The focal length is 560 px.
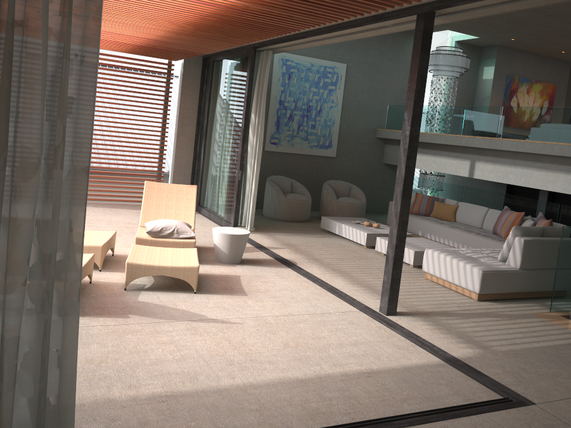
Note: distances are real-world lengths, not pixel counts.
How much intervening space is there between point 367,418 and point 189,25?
15.6 ft

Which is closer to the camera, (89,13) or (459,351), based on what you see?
(89,13)

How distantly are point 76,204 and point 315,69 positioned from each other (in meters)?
10.1

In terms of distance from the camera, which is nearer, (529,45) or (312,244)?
(312,244)

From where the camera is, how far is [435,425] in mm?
3491

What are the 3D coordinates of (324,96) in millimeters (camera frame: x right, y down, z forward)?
(849, -2540, 11954)

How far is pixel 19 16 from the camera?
211 centimetres

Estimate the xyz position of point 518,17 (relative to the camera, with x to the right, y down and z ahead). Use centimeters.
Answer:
(439, -371, 1029)

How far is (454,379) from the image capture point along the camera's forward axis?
425 cm

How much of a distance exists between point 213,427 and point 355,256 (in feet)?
16.8

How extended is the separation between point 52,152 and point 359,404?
8.28ft

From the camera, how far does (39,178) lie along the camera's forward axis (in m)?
2.26

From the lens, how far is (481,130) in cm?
1011

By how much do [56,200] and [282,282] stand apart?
173 inches

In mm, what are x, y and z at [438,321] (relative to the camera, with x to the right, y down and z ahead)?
(1490, 1050, 5512)

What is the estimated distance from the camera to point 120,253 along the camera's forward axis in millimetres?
6883

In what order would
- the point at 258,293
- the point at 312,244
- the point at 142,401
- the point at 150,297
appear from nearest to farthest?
the point at 142,401, the point at 150,297, the point at 258,293, the point at 312,244

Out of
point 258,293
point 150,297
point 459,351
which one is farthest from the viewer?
point 258,293

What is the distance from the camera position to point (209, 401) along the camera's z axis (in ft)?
11.6

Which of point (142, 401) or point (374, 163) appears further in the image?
point (374, 163)

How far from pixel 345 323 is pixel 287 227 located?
15.6 ft

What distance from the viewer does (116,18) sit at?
6.43 meters

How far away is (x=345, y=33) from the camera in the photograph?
6.77 metres
